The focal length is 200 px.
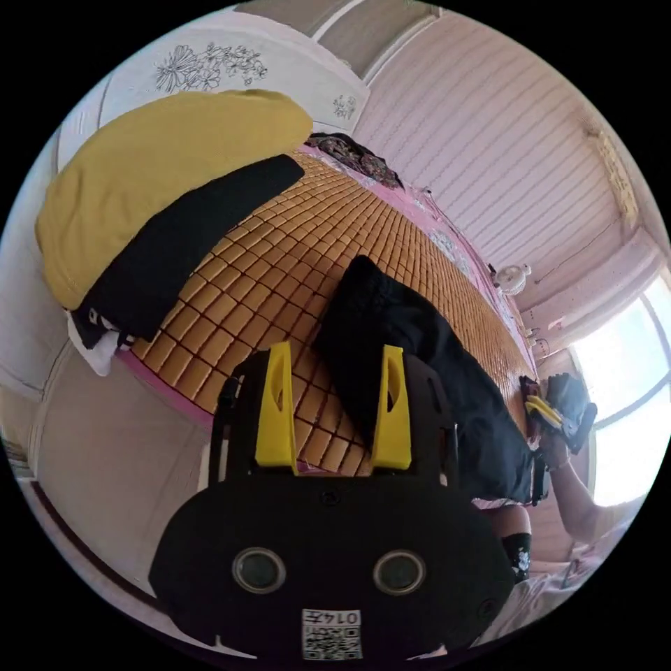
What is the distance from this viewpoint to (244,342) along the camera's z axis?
189mm

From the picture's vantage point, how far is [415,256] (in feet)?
1.582

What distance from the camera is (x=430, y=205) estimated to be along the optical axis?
1.102 m

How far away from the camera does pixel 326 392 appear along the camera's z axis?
208 mm

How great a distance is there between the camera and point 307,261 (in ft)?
0.905

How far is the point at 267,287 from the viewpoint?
0.748 ft

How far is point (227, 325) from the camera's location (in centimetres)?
18.6

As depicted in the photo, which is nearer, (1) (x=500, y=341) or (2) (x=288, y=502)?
(2) (x=288, y=502)

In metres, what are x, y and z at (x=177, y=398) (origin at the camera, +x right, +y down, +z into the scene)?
(-0.147, 0.051, 0.141)

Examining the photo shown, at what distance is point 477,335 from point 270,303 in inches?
22.91

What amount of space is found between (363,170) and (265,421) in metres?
1.017

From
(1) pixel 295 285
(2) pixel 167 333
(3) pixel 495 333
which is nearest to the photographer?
(2) pixel 167 333

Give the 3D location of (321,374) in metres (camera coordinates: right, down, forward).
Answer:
(-0.018, 0.036, 0.214)

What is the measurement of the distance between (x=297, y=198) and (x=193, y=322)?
34.1 centimetres

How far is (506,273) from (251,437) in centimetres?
154.1

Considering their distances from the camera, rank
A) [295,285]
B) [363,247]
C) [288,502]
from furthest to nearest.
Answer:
[363,247] > [295,285] > [288,502]

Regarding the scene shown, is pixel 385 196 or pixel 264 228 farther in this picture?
pixel 385 196

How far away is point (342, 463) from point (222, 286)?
0.774 ft

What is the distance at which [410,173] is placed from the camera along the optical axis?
46.52 inches

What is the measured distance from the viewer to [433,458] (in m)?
0.059

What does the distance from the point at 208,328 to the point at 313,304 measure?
5.06 inches

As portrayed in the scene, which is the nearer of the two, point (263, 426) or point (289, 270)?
point (263, 426)

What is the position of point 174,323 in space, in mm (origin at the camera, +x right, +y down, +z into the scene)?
(-167, -19, 159)
